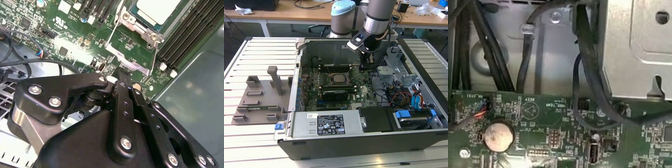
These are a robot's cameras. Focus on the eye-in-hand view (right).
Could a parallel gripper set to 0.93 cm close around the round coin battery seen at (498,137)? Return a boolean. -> False
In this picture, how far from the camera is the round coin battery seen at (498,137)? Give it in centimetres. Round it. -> 21 cm.
